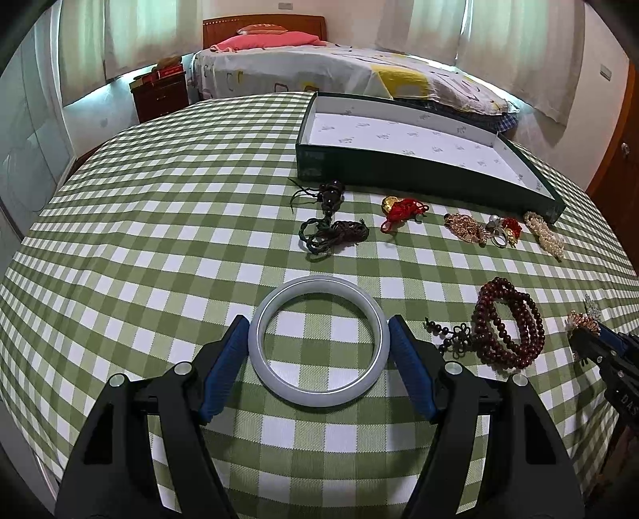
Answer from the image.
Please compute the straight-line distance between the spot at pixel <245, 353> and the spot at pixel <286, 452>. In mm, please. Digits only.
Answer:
52
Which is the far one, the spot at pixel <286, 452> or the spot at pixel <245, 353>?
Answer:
spot at pixel <245, 353>
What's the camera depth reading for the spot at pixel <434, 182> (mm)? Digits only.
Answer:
197
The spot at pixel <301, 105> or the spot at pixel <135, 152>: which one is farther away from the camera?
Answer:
spot at pixel <301, 105>
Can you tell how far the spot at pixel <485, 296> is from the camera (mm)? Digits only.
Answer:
131
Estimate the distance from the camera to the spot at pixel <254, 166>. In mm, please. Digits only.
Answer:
225
